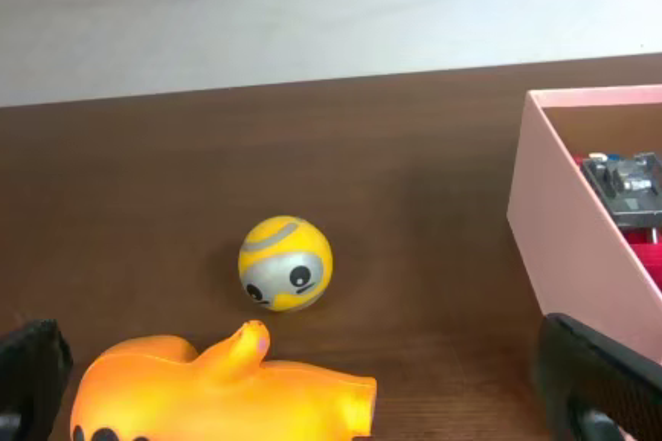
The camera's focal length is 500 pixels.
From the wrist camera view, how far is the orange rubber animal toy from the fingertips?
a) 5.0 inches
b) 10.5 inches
a
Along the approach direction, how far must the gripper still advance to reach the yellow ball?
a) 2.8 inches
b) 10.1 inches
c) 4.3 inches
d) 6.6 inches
d
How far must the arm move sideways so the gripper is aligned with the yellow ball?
left by 0.4 inches
